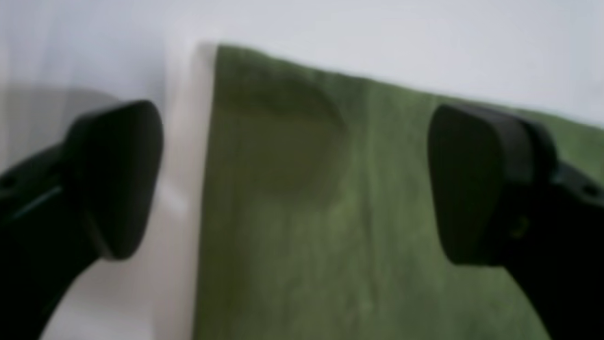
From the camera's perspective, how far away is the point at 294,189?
0.134 m

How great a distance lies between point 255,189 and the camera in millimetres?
130

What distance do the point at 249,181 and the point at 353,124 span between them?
4.6cm

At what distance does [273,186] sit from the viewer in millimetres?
132

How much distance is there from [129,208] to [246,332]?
63 millimetres

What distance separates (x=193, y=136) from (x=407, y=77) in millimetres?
88

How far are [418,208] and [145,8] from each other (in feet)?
0.407

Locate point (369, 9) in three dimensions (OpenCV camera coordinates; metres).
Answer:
(0.028, -0.066, 0.150)

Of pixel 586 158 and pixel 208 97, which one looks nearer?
pixel 208 97

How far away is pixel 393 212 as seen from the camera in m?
0.144

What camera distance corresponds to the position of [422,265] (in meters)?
0.145

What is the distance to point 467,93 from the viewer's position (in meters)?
0.157

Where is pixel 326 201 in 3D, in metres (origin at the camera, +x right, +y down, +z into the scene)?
(0.009, 0.011, 0.137)

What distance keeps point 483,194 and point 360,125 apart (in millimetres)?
73

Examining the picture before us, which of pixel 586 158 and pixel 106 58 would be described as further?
pixel 586 158

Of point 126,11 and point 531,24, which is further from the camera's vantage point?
point 531,24

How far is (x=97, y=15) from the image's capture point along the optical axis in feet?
0.399

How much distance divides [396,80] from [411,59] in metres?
0.012

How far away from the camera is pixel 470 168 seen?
0.265 feet

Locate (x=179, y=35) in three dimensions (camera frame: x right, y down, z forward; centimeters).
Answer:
(-4.3, -4.7, 12.8)

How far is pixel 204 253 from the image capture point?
123 mm
